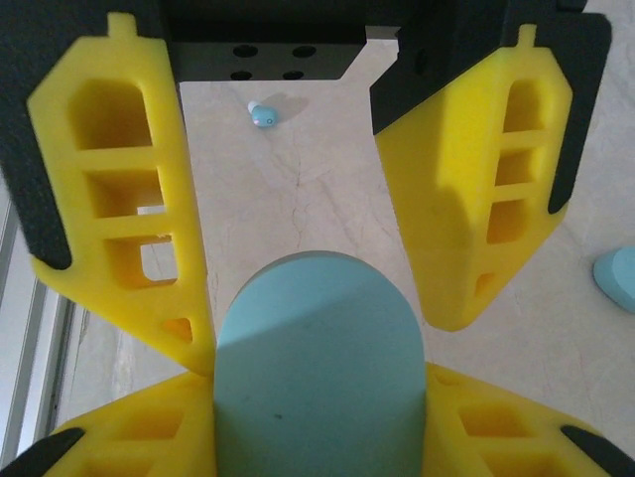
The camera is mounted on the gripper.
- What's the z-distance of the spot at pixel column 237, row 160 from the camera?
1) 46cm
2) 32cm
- 2)
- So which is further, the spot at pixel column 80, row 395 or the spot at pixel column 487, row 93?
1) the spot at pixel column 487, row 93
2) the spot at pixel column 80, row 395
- 2)
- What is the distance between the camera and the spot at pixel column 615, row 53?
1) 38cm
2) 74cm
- 1)
